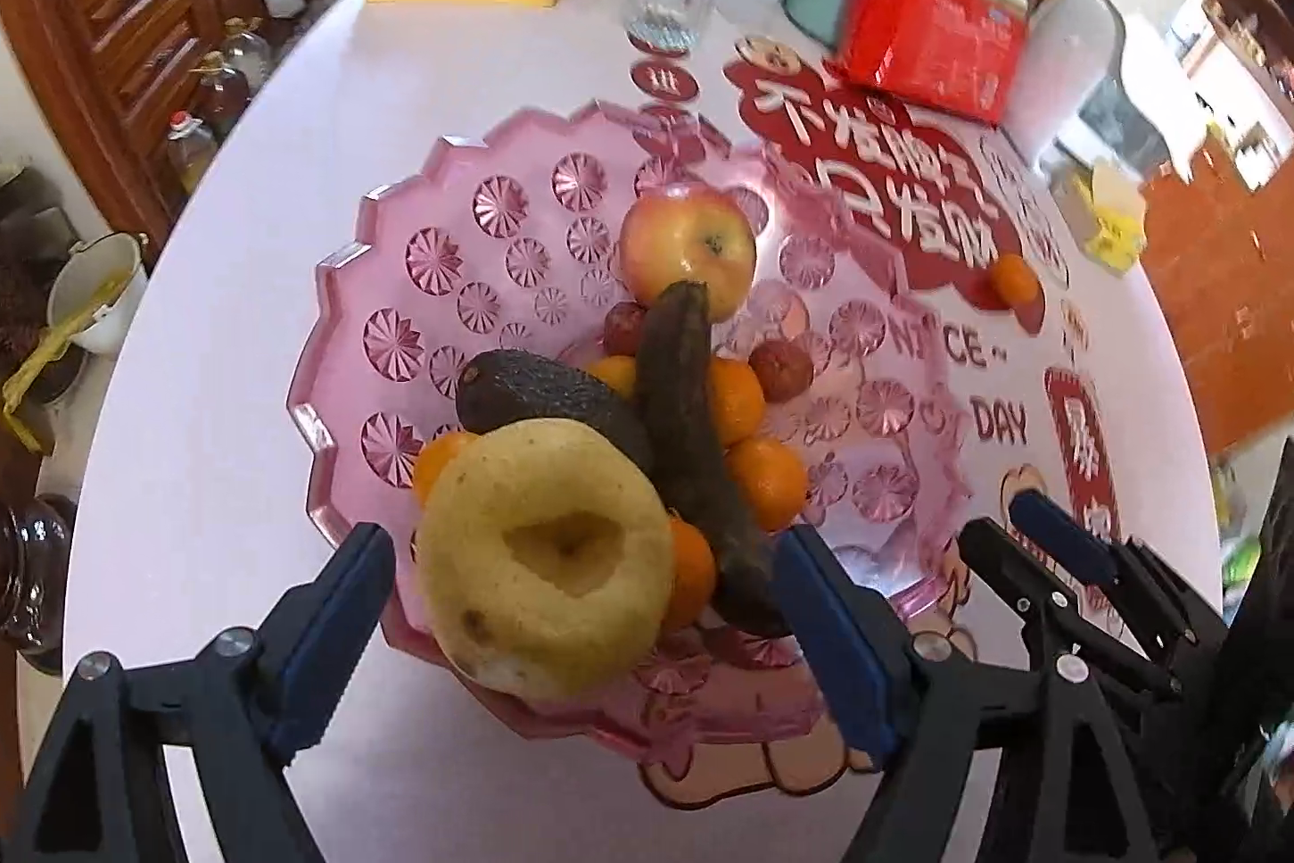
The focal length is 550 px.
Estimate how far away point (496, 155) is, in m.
0.234
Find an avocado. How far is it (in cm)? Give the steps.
Pixel: (503, 387)
Endpoints: (458, 382), (644, 427)
Span in pixels = √((644 - 458)² + (427 - 382)²) = 191 px
Real span ≈ 7.0 cm
Depth = focal length × real span / span in pixels = 550 × 7.0 / 191 = 20.2 cm
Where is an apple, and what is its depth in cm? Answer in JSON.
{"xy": [687, 230], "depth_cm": 21.5}
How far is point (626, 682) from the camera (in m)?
0.158
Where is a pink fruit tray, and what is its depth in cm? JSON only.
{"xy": [489, 250], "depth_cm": 24.0}
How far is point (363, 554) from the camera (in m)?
0.100
